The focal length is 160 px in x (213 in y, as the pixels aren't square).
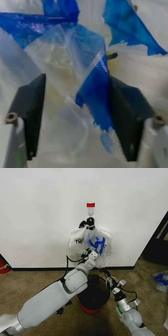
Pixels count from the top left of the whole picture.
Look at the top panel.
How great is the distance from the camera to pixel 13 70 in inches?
7.45

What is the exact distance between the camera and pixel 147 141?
0.095 m

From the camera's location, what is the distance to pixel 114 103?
0.420 ft

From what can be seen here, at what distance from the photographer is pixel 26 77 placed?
0.638 ft

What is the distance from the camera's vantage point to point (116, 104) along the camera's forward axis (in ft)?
0.409

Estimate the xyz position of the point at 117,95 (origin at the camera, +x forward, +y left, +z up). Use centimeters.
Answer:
(12.0, -2.4, -0.6)

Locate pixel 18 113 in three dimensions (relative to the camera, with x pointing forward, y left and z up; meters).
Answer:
(0.091, 0.039, -0.013)

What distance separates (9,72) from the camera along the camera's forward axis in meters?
0.188

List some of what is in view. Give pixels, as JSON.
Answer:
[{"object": "bag", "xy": [76, 60]}]

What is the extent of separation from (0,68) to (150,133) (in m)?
0.170

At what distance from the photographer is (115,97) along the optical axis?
12.5 cm

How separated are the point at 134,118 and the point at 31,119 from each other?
0.062 meters

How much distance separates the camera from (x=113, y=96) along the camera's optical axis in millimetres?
130
